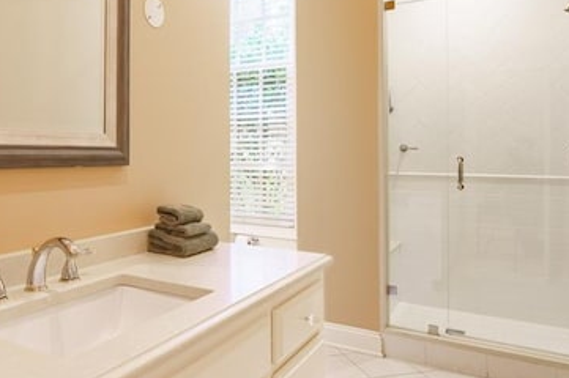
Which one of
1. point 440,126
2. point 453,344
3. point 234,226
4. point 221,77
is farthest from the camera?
point 234,226

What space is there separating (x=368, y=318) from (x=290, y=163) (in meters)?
1.34

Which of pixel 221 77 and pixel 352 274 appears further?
pixel 352 274

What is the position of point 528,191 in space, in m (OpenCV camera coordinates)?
(1.45, 0.00, 3.16)

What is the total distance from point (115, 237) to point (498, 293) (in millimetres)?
2595

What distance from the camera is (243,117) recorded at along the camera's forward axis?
383 cm

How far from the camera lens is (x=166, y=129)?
158 centimetres

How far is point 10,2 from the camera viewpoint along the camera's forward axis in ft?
3.40

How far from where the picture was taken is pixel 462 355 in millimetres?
2686

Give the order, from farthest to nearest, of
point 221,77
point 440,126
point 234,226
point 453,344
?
point 234,226 > point 440,126 > point 453,344 > point 221,77

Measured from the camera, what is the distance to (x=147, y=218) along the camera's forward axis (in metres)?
1.52

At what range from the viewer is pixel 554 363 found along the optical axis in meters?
2.53

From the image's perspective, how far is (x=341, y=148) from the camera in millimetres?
2836

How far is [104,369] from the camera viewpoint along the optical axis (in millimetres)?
688

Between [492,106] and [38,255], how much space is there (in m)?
2.89

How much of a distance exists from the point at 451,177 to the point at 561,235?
0.67 metres

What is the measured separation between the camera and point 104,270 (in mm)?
1274

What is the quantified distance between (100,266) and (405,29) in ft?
8.20

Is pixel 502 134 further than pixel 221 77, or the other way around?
pixel 502 134

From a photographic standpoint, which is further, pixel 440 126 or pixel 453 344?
pixel 440 126

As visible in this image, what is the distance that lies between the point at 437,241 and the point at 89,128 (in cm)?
250

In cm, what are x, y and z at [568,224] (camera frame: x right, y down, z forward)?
(161, 19, 306)

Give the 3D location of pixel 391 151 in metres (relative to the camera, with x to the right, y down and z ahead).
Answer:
(0.60, -0.22, 2.88)
